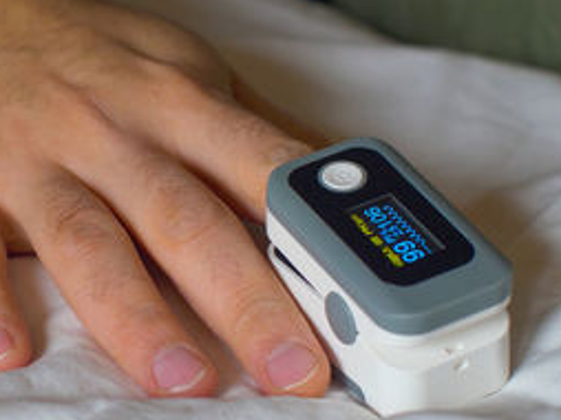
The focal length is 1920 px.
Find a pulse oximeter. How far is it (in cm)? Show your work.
Pixel: (389, 277)
Edge pixels: (301, 160), (480, 396)
Apparent span = √((480 − 301)² + (396 − 160)²) = 296 px
Actual span ≈ 6.0 cm
Distance from the camera = focal length × actual span / apparent span = 1920 × 6.0 / 296 = 38.9 cm
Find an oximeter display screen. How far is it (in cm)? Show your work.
Pixel: (385, 219)
Edge pixels: (303, 166), (458, 266)
Apparent span = √((458 − 303)² + (266 − 166)²) = 184 px
Actual span ≈ 3.7 cm
Distance from the camera = focal length × actual span / apparent span = 1920 × 3.7 / 184 = 38.6 cm
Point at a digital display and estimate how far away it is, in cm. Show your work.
Pixel: (394, 231)
Edge pixels: (358, 206), (431, 255)
Apparent span = √((431 − 358)² + (255 − 206)²) = 88 px
Actual span ≈ 1.8 cm
Distance from the camera = focal length × actual span / apparent span = 1920 × 1.8 / 88 = 39.3 cm
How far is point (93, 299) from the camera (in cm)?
42.1
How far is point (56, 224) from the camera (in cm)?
43.9
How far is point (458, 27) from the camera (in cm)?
55.6
